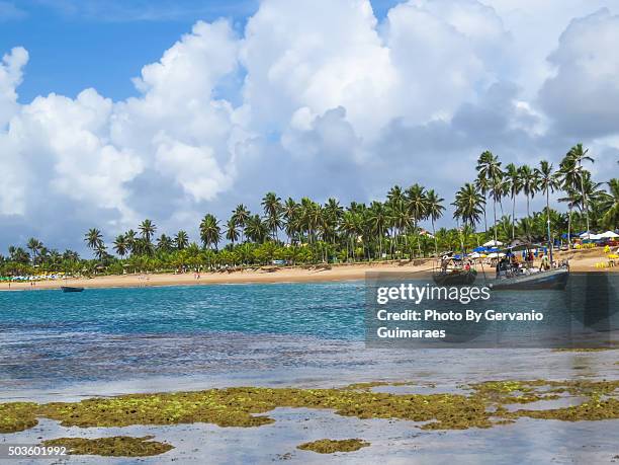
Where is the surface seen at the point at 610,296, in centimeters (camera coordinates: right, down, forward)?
(2749, 582, 6341)

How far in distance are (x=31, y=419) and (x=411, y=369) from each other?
41.6 feet

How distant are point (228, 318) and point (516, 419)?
161ft

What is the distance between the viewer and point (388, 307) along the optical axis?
221 ft

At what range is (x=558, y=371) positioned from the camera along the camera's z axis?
70.4ft

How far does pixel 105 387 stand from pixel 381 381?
9179 mm

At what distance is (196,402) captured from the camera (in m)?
18.2

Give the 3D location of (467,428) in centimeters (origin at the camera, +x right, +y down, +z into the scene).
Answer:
(319, 394, 1401)

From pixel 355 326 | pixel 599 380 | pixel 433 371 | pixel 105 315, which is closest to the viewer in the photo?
pixel 599 380

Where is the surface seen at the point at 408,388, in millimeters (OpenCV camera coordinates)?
(2781, 4393, 19578)

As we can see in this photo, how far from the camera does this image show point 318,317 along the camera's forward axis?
57188 millimetres

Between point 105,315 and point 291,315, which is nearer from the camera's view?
point 291,315

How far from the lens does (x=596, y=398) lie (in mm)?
16312

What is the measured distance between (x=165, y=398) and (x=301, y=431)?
6006 mm

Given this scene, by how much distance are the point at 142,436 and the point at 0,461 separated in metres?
2.85

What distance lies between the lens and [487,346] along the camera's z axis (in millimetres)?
30312

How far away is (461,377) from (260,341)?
19166 millimetres

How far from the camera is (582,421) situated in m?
14.1

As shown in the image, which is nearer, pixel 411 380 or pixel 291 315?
pixel 411 380

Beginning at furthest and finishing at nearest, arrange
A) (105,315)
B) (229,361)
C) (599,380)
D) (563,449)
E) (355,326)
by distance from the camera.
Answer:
(105,315)
(355,326)
(229,361)
(599,380)
(563,449)

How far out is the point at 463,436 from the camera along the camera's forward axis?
13.4 metres

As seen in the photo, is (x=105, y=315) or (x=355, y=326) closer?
(x=355, y=326)

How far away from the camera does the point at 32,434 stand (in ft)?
49.6
